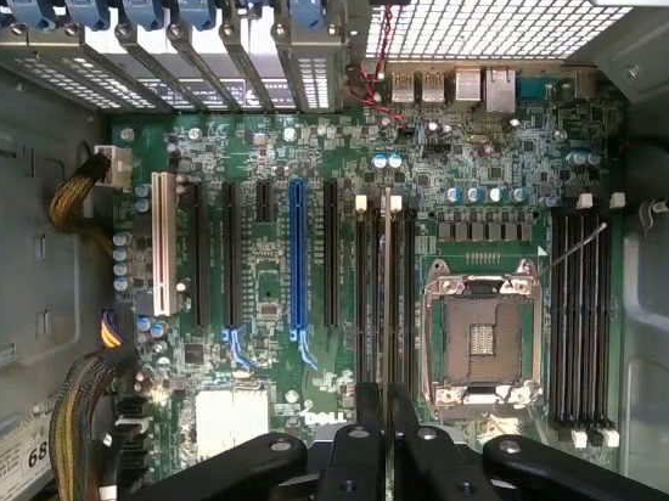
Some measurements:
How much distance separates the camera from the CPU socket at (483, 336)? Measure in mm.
301mm
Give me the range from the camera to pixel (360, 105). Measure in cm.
29.8cm
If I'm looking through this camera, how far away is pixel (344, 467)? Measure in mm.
91mm
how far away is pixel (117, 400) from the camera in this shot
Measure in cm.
30.3cm
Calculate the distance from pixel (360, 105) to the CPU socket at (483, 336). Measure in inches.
6.5in
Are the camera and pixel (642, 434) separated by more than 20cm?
yes
